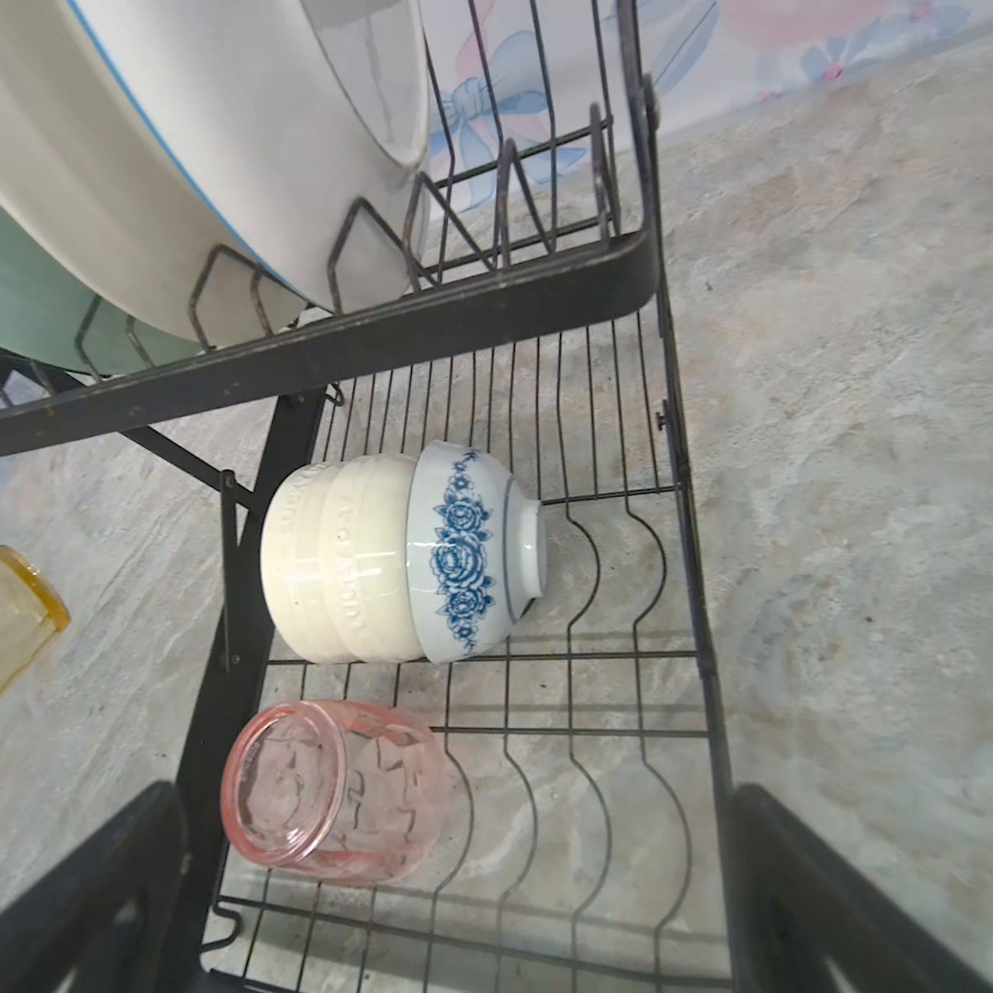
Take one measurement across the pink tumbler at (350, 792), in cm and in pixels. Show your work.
Actual span ≈ 11.4 cm
Edges: (228, 762), (444, 816)
Apparent span = √((444 − 228)² + (816 − 762)²) = 223 px
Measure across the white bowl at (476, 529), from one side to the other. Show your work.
Actual span ≈ 6.9 cm
Edges: (406, 551), (544, 551)
Apparent span = 544 − 406 = 138 px
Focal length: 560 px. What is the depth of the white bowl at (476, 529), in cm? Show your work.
Depth = focal length × actual span / apparent span = 560 × 6.9 / 138 = 28.0 cm
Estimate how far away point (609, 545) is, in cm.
34.6
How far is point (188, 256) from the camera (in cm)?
15.9
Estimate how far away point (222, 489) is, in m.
0.35
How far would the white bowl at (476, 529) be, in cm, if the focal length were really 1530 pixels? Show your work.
Depth = focal length × actual span / apparent span = 1530 × 6.9 / 138 = 76.5 cm
